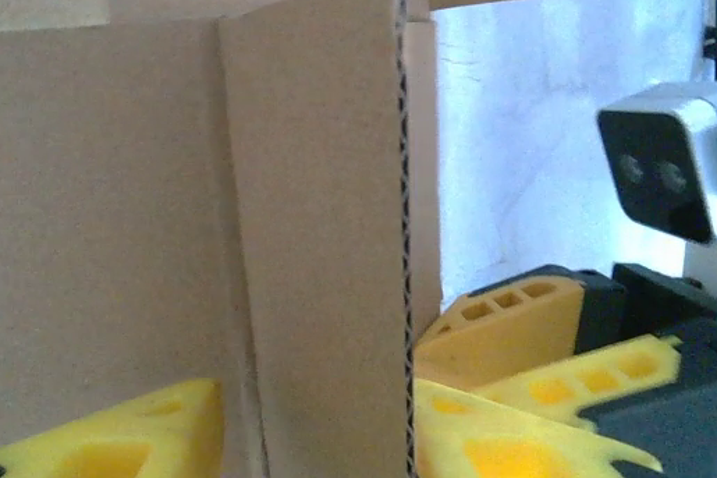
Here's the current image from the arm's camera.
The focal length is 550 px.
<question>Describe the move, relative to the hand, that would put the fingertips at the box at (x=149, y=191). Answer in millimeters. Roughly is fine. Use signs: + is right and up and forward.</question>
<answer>[-32, 24, 36]</answer>
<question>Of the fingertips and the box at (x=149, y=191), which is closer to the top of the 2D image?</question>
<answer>the box at (x=149, y=191)</answer>
